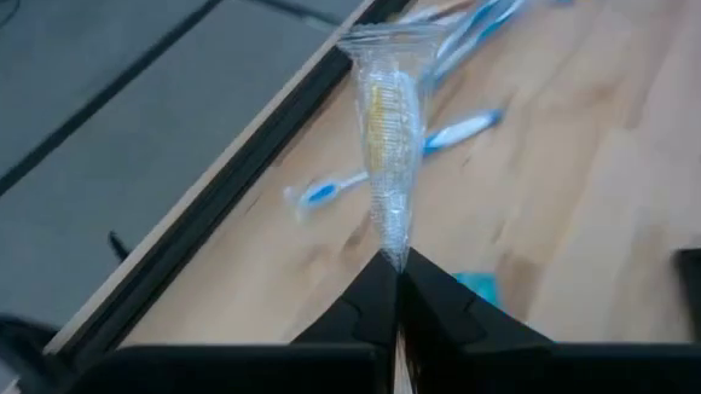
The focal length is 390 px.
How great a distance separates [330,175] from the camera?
1.047 ft

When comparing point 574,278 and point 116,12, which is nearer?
point 574,278

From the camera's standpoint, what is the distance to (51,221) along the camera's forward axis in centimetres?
140.7

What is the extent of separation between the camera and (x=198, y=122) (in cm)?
154.5

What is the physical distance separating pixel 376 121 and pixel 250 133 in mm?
247

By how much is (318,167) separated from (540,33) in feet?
0.835

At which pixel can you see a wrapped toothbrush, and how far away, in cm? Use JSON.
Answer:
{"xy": [388, 143], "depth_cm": 10.5}

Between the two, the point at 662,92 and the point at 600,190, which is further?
the point at 662,92

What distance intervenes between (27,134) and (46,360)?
6.011ft

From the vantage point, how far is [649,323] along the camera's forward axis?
0.239m

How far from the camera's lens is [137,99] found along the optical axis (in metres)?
1.653

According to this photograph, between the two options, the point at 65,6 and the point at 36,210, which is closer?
the point at 36,210

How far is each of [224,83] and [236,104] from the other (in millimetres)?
138

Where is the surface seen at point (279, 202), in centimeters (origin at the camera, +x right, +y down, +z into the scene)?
(-5.6, 0.4, 31.3)

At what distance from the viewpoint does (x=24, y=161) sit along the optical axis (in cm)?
156.4

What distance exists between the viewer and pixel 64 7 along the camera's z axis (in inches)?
80.70

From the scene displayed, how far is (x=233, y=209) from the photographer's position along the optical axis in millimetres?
315

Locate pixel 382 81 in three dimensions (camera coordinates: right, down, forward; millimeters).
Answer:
(9, -31, 105)
